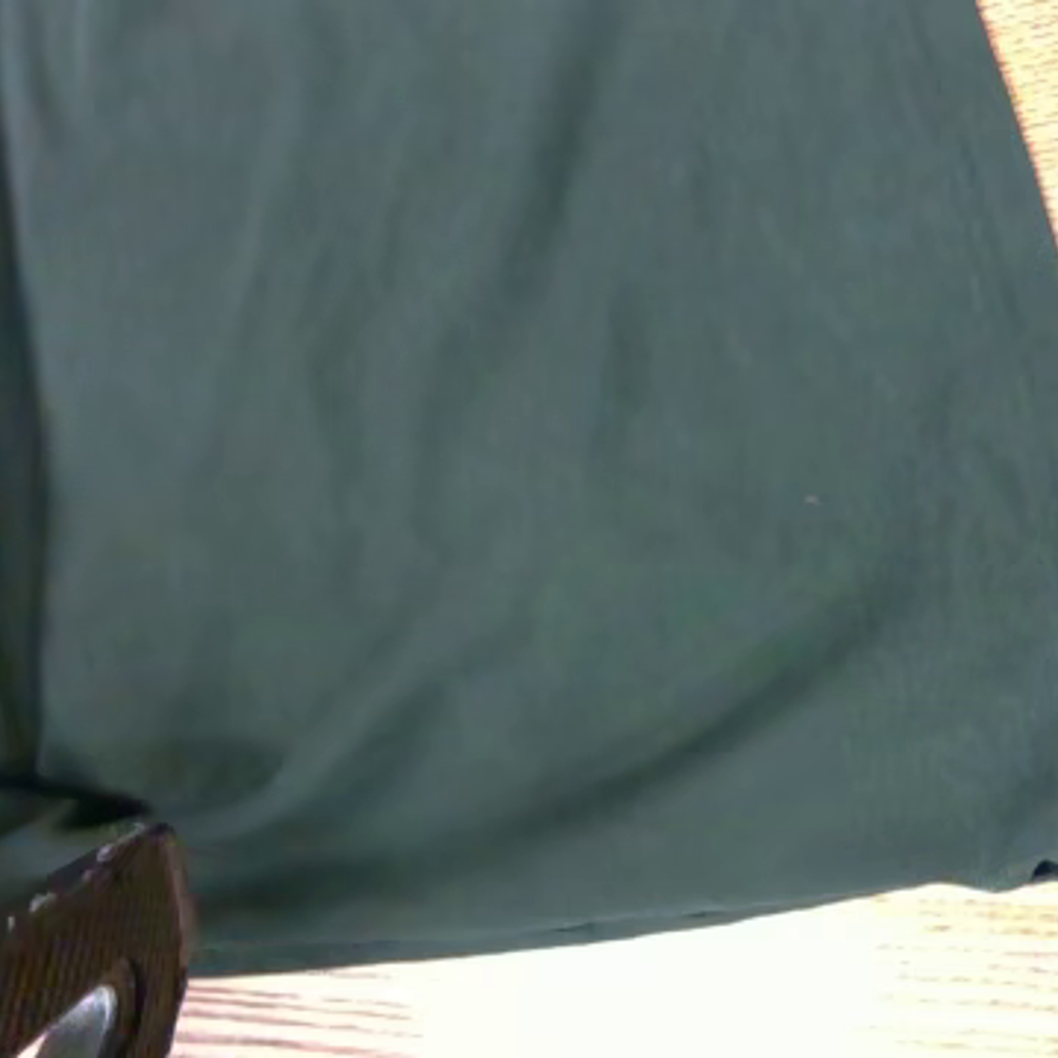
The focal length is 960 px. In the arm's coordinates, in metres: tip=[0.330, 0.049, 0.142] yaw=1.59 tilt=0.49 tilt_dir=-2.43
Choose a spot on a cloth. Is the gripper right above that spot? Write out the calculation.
Cloth: at (418, 474)
Where the gripper would land: (852, 634)
Offset right in the picture ≈ -0.127 m
Offset up in the picture ≈ 0.039 m
Picture right, in the arm's axes = (cos(yaw), sin(yaw)) = (cos(1.59), sin(1.59)) = (-0.019, 1.000)
Picture up, in the arm's axes = (-sin(yaw), cos(yaw)) = (-1.000, -0.019)
Move = offset right × picture right + offset up × picture up = -0.127 × (-0.019, 1.000) + 0.039 × (-1.000, -0.019) = (-0.037, -0.128) m
New position = tip + move = (0.330, 0.049) + (-0.037, -0.128) = (0.293, -0.079) m
Length of the move = √((-0.037)² + (-0.128)²) = 0.133 m
Lined up (within 0.02 m)? 0.133 ≥ 0.02, so no
